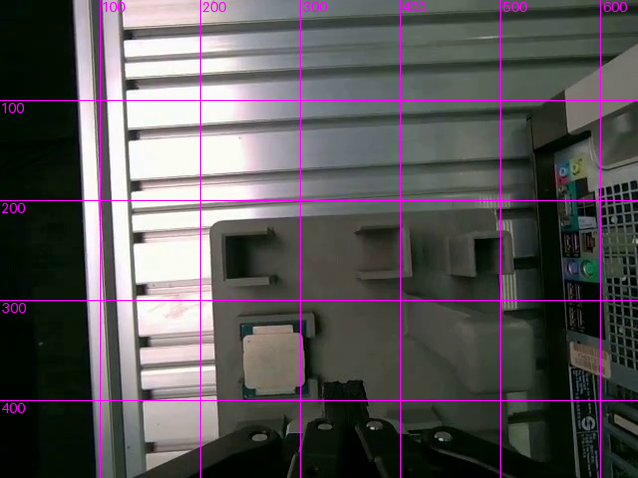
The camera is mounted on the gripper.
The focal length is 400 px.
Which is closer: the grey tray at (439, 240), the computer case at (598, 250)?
the computer case
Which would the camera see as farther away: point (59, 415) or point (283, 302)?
point (59, 415)
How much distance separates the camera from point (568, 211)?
27.6 centimetres
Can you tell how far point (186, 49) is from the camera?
30.5 centimetres
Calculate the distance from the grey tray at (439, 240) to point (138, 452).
27.8 centimetres
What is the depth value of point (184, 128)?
30.3 centimetres
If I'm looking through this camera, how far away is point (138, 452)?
29.5 centimetres
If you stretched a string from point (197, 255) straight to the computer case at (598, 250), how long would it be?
27.6 centimetres
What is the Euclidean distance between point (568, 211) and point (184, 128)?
28.8 centimetres
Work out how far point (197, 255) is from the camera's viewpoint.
30.0 centimetres
